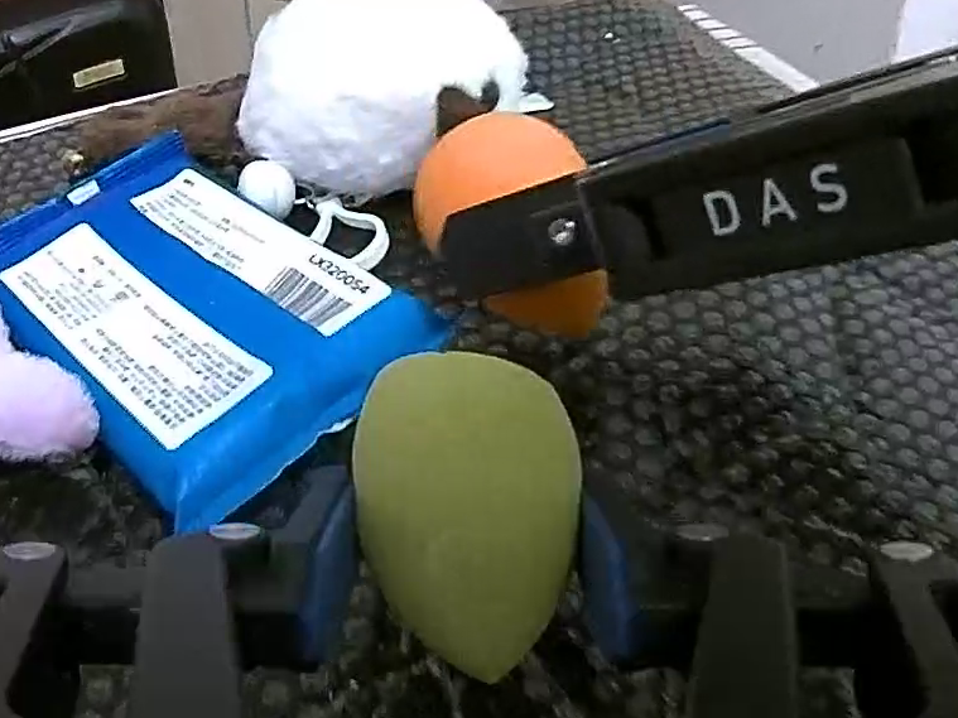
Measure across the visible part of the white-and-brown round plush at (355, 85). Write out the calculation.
Physical size ~ 8.2 cm
Edges: (253, 154), (483, 0)
Size in the image = sqrt((483 - 253)**2 + (154 - 0)**2) = 277 px
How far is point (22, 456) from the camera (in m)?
0.187
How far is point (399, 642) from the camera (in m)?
0.172
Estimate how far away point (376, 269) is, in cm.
26.5
